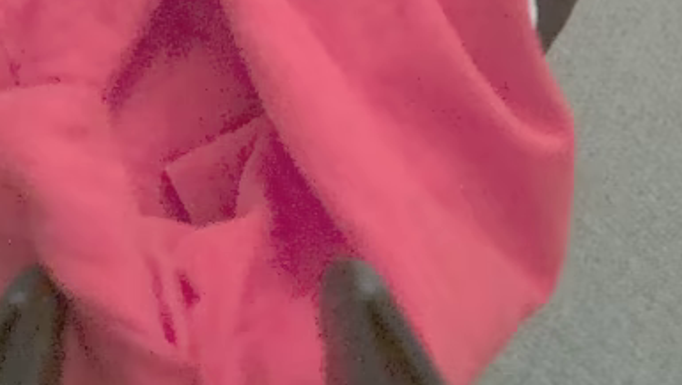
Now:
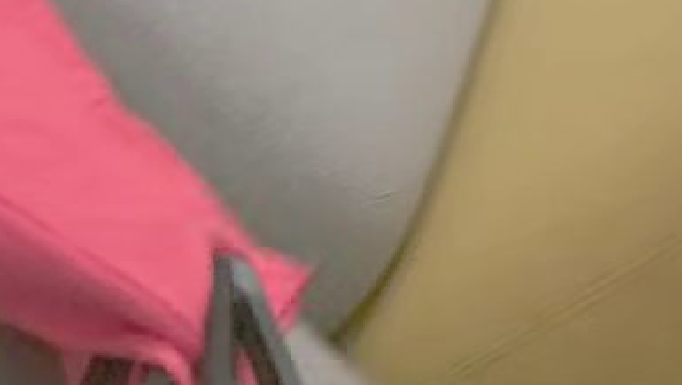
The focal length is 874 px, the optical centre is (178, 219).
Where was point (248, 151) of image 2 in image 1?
out of view
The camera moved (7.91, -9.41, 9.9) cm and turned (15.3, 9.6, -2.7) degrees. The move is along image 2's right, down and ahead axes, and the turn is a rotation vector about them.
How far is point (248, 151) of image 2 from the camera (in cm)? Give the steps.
In image 1: out of view, so can't triangulate
Depth ≈ 45.7 cm
